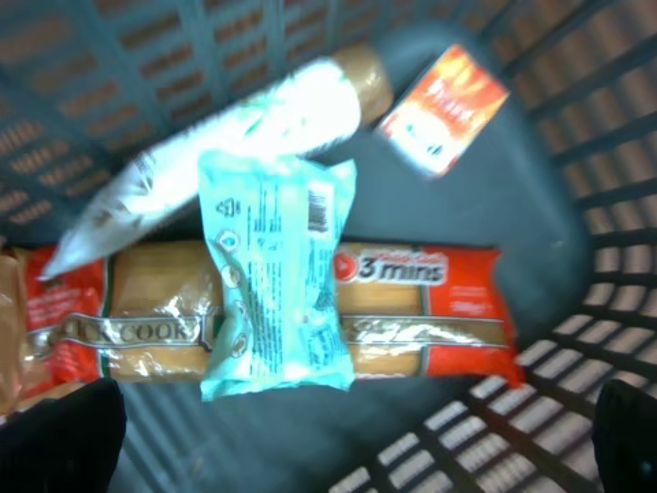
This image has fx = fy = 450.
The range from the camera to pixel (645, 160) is 0.244 m.
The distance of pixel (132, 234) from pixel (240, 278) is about 0.060 m.
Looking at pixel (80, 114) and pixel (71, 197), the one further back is pixel (71, 197).
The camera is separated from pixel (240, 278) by 0.225 m.
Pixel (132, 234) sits 0.231 m from the camera.
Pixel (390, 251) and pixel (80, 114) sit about 0.177 m from each other.
